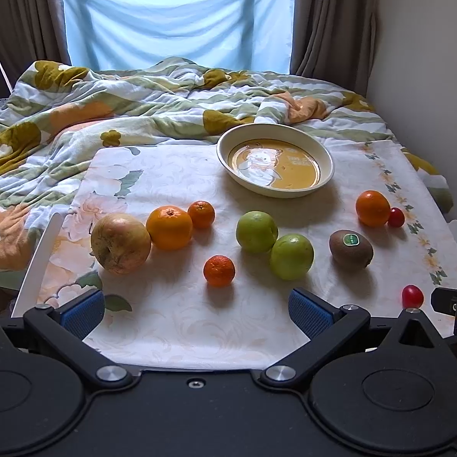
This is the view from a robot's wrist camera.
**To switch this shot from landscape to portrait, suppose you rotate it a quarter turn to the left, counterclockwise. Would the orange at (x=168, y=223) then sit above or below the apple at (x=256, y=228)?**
below

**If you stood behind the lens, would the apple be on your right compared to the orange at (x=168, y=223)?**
yes

